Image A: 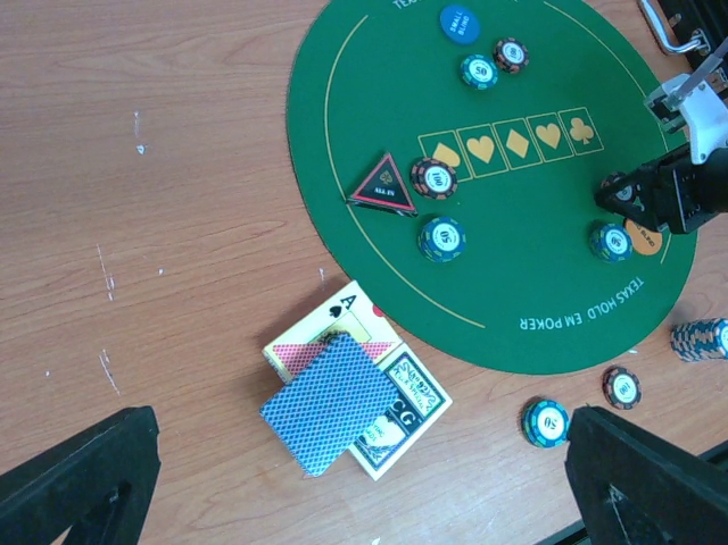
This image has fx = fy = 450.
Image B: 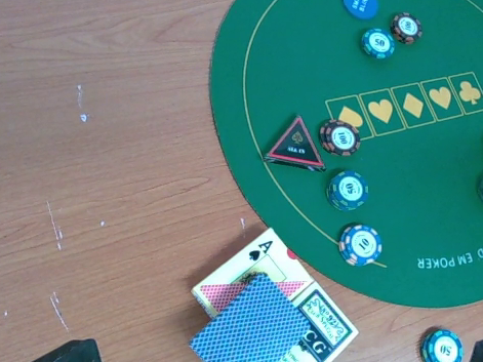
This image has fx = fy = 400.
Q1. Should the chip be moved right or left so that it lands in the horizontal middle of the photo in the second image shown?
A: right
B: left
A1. B

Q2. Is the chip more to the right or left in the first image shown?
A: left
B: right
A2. B

